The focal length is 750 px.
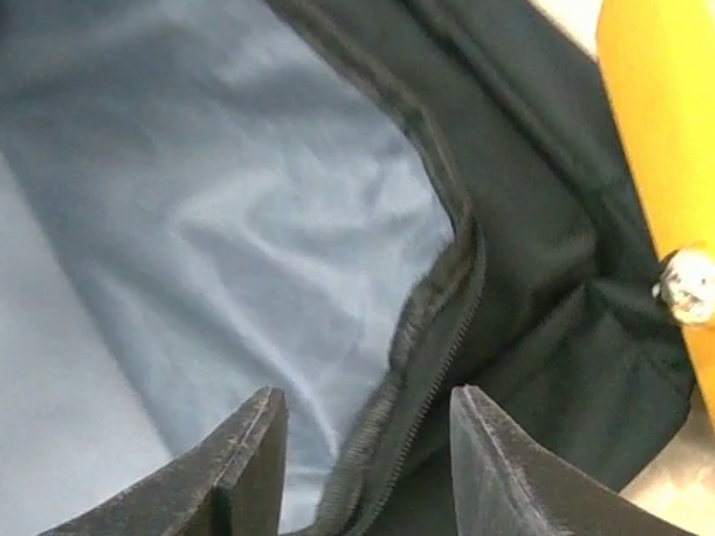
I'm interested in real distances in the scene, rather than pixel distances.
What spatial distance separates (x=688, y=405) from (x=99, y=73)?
0.855 ft

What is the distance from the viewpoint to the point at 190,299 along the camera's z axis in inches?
10.72

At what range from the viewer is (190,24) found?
25.7cm

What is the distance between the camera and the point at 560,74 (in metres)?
0.30

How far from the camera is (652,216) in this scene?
240 mm

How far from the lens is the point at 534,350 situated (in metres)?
0.28

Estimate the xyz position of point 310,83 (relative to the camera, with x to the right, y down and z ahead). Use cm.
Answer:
(-1.5, -6.1, 25.5)

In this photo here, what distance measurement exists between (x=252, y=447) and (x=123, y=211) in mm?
205

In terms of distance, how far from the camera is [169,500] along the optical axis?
8.7 centimetres

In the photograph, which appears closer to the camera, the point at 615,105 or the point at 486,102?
the point at 615,105

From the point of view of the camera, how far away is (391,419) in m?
0.23

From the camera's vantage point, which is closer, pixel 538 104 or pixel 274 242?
pixel 274 242

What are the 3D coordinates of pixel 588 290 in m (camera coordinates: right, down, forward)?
(0.090, 0.009, 0.289)

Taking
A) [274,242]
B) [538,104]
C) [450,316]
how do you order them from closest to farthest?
1. [450,316]
2. [274,242]
3. [538,104]

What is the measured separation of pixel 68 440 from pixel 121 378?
0.03 meters

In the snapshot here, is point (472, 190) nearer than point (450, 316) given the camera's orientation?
No

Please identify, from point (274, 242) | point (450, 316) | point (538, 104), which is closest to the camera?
point (450, 316)

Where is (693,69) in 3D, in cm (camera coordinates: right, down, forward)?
(8.9, -5.2, 19.8)

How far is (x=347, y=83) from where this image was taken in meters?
0.25

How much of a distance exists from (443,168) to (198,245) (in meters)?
0.09

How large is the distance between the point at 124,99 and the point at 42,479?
15.6cm

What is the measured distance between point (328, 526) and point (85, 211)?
0.16 m

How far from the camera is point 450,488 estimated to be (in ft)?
0.89
